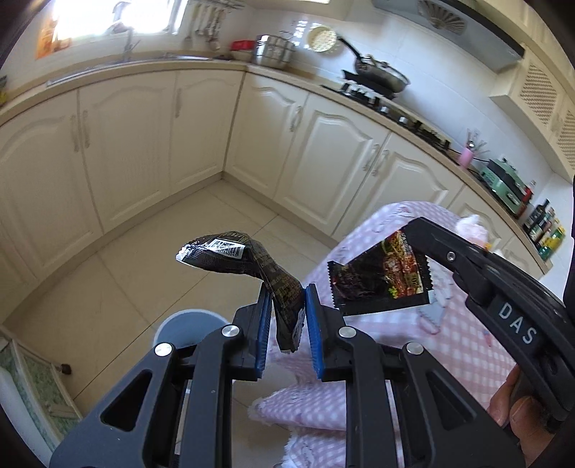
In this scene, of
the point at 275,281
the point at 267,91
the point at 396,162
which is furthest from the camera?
the point at 267,91

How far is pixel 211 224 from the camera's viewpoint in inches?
45.15

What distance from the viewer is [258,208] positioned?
1352mm

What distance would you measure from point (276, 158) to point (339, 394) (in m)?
1.113

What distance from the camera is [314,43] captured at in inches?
44.11

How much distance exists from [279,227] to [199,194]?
0.530m

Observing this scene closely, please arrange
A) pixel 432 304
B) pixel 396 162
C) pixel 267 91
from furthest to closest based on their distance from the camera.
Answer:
pixel 267 91
pixel 396 162
pixel 432 304

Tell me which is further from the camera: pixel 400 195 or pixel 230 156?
pixel 230 156

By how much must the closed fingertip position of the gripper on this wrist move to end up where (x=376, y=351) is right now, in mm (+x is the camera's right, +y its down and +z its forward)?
(31, 6, -65)

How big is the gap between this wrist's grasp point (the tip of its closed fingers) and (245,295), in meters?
0.848

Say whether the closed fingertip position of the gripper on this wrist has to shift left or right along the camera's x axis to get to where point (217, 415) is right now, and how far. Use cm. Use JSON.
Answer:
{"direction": "left", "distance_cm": 1.8}

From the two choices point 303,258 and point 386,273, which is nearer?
point 386,273

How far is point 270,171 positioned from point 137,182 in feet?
2.374

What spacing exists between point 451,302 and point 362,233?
22.7 centimetres

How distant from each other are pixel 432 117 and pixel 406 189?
686 mm

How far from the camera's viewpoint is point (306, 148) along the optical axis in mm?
1041

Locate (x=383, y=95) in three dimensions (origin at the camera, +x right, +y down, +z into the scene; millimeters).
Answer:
(478, -691, 877)

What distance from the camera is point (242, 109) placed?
1.089m

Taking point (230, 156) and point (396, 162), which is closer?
point (396, 162)

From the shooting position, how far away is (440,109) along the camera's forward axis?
3.256ft

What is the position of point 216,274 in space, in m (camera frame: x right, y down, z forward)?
(-0.315, 0.179, 0.950)

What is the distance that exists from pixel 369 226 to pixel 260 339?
38.2 cm

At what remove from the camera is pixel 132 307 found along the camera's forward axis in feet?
2.294

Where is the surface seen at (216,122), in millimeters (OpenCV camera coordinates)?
(-383, -604, 1045)

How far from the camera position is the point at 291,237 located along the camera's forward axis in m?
1.267

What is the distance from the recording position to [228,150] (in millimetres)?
1291

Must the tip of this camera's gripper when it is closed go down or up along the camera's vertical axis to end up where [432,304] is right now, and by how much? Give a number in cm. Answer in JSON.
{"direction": "down", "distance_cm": 4.6}
